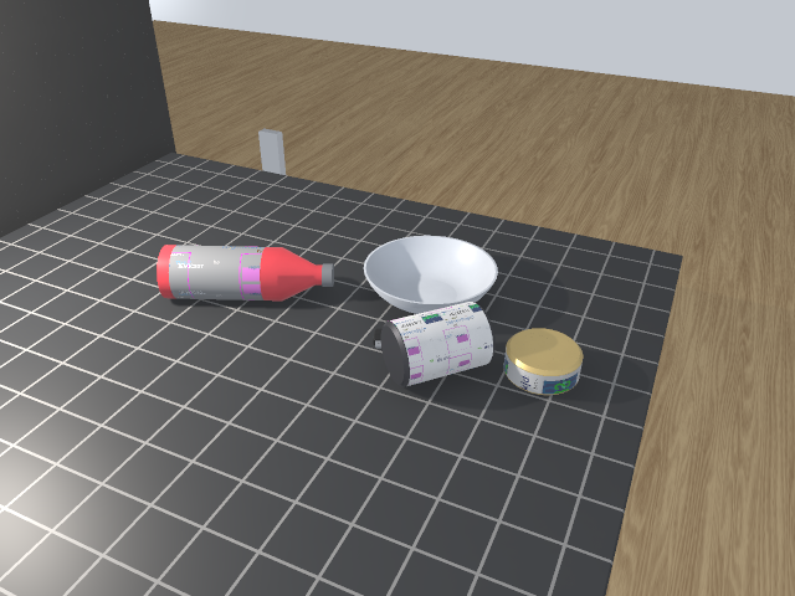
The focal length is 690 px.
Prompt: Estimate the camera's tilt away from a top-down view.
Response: 57°.

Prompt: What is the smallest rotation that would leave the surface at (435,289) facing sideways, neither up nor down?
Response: 90°.

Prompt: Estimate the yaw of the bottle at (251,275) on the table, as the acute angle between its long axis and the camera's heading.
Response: 88°.

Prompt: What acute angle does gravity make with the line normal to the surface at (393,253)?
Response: 57°.

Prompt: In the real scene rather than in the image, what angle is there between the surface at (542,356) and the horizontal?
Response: 0°.

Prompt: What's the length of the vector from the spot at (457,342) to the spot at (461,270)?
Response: 22.5 centimetres.

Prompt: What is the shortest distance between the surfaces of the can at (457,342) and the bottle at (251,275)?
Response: 13.7 centimetres.

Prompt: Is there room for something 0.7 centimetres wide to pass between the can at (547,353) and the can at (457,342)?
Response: Yes.

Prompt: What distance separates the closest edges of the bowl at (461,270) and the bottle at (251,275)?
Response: 4.0 centimetres.

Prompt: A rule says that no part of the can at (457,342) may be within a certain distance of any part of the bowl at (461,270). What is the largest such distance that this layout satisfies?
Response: 1.8 centimetres.

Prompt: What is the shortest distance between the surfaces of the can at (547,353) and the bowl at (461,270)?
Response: 7.2 centimetres.

